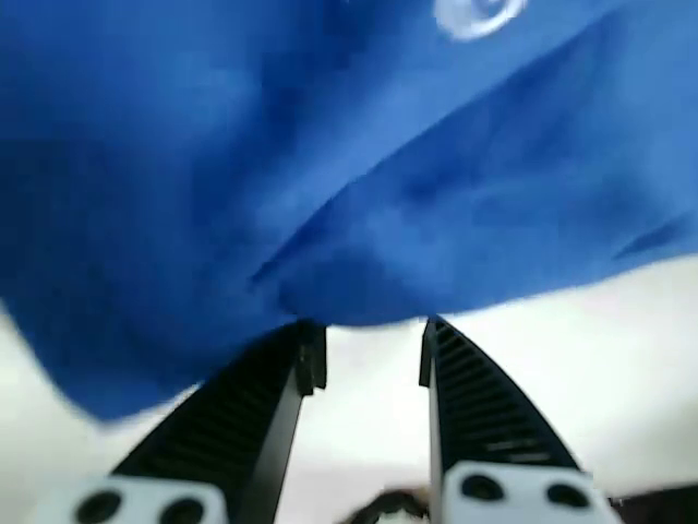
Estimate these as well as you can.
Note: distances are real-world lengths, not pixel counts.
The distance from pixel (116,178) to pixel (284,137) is 3.5 cm.
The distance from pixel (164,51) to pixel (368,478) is 15.4 cm.
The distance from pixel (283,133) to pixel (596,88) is 6.2 cm.
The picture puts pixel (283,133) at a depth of 9.5 cm.
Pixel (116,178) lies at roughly 9.9 cm from the camera.
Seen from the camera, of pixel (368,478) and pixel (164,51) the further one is pixel (368,478).
